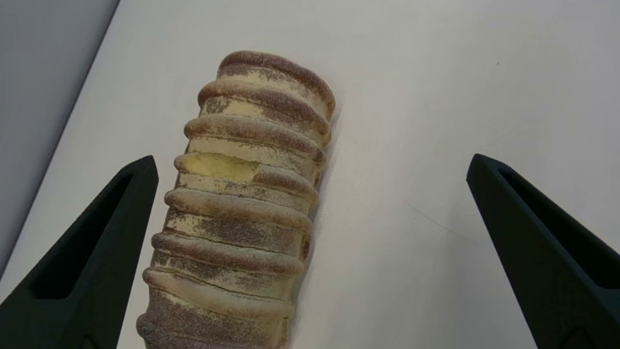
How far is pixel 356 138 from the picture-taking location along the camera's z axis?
213 millimetres

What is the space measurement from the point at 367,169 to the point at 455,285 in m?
0.07

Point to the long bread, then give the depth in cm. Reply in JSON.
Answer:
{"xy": [245, 219], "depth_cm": 16.2}

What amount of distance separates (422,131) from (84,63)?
0.674 feet

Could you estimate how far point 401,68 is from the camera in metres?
0.22

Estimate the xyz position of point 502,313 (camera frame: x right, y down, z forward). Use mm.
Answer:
(85, 62, 185)

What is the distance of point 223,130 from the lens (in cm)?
17.0

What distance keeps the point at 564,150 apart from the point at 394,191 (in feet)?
0.26

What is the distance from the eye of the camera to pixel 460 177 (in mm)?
200

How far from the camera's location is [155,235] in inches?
6.77

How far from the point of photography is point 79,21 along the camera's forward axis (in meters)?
0.24

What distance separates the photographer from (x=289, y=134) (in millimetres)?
172

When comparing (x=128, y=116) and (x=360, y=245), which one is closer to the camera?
(x=360, y=245)

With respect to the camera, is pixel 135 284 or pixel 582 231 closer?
pixel 582 231

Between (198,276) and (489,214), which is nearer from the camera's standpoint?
(489,214)

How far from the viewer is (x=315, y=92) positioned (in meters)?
0.19

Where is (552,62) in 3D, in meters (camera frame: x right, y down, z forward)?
(0.115, -0.053, 0.204)
